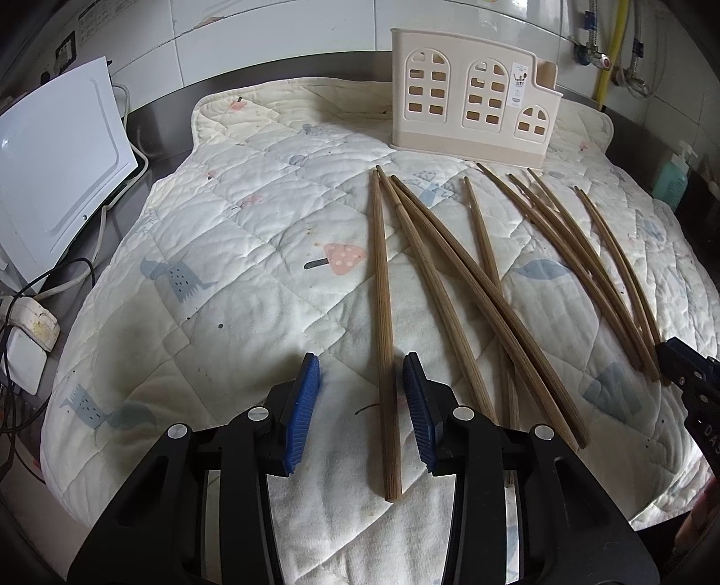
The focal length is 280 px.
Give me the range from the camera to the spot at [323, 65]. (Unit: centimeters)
30cm
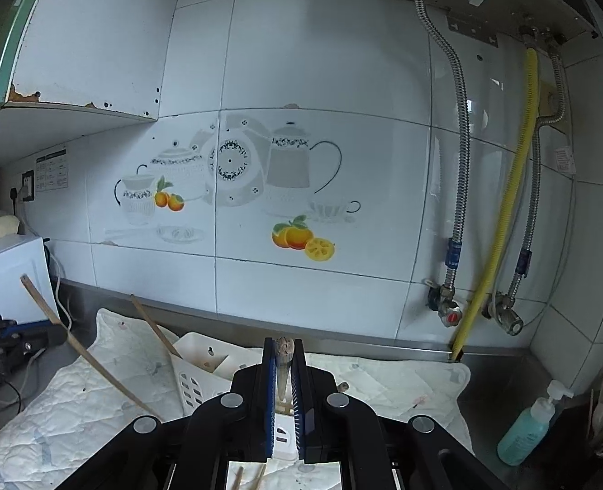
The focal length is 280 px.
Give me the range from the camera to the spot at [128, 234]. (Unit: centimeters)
48cm
